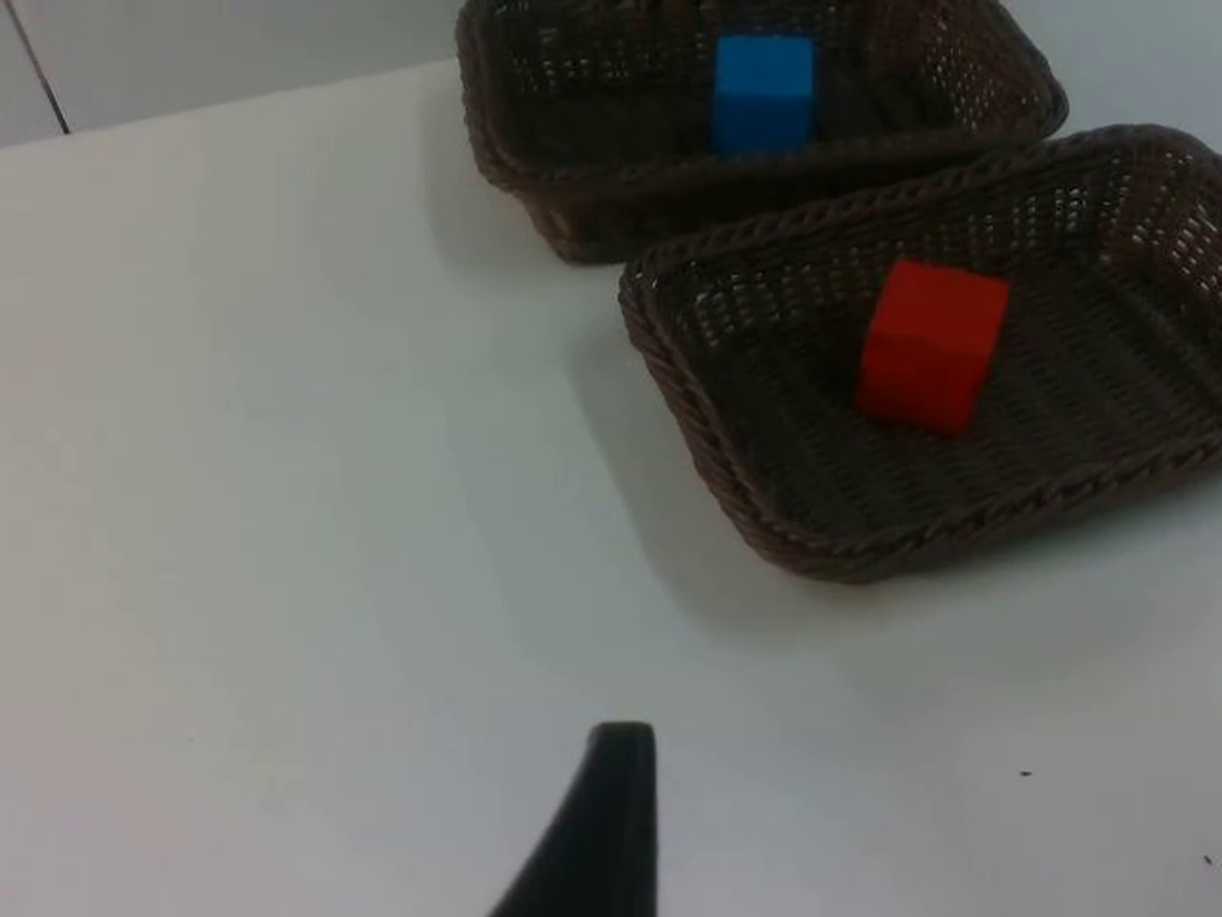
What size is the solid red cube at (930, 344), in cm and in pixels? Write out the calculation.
Actual size ≈ 6.7 cm
Opposite edges: (909, 423), (950, 270)
Size in the image = √((950 - 909)² + (423 - 270)²) = 158 px
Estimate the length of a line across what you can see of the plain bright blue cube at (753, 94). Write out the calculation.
Actual size ≈ 4.9 cm
Opposite edges: (715, 93), (815, 97)
Size in the image = √((815 - 715)² + (97 - 93)²) = 100 px
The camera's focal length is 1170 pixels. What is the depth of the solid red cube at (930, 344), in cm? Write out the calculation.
Distance = focal length · actual size / size in the image = 1170 · 6.7 / 158 = 49.6 cm
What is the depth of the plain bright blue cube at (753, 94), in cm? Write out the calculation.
Distance = focal length · actual size / size in the image = 1170 · 4.9 / 100 = 57.3 cm
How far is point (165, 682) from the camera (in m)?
0.457
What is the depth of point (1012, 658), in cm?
45.5
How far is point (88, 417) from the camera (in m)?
0.551
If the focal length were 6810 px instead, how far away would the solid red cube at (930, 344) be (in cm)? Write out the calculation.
Distance = focal length · actual size / size in the image = 6810 · 6.7 / 158 = 288.8 cm
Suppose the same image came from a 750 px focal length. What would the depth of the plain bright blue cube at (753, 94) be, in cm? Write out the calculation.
Distance = focal length · actual size / size in the image = 750 · 4.9 / 100 = 36.8 cm
